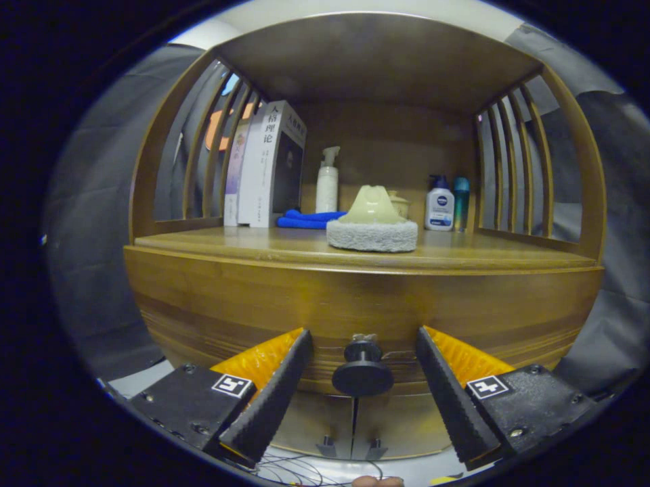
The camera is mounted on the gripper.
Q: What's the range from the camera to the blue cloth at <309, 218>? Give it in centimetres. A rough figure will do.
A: Close to 35cm.
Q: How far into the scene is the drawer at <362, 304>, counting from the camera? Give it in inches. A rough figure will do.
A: Around 5in.
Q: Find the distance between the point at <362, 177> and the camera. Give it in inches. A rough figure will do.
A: Depth: 18in.
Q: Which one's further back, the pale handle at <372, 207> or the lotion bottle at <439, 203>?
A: I think the lotion bottle.
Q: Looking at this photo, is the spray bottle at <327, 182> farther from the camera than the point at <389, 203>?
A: Yes.
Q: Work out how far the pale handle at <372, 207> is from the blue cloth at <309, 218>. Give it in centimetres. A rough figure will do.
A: Looks like 20cm.
